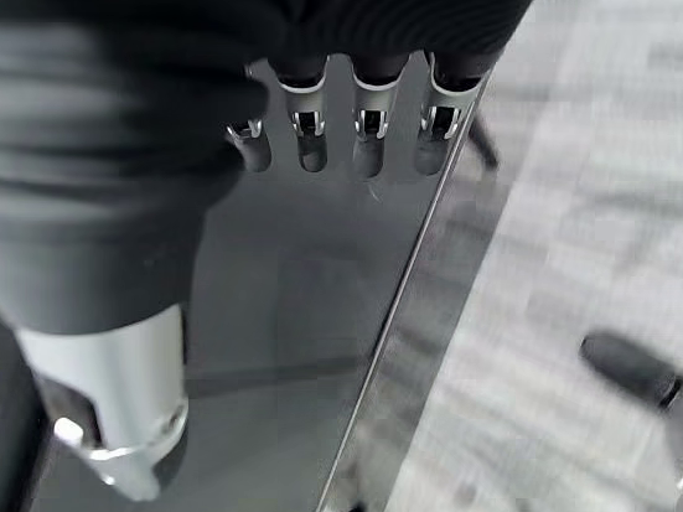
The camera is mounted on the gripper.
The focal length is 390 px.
[INFO] point (203,394)/point (620,298) farther from lens: Point (620,298)
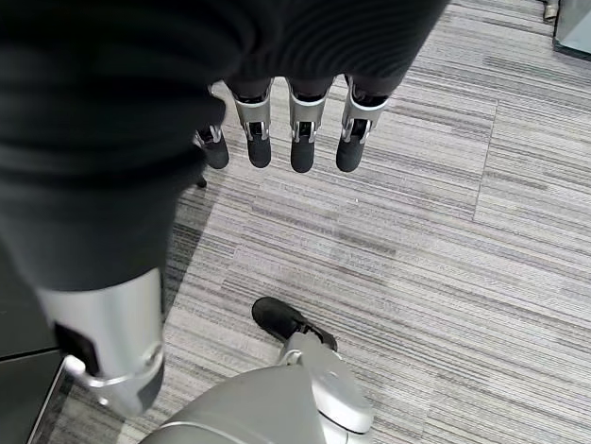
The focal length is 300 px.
[INFO] point (376,15)/point (484,254) farther from lens: Point (484,254)
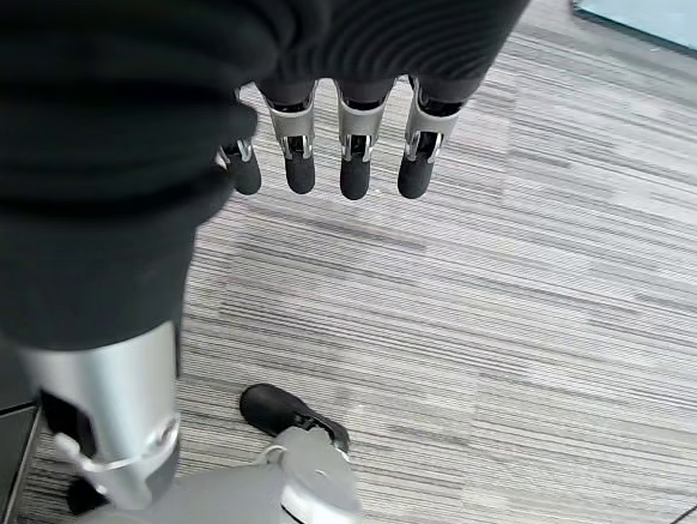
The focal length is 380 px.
[INFO] point (634,136)/point (464,505) farther from lens: Point (634,136)
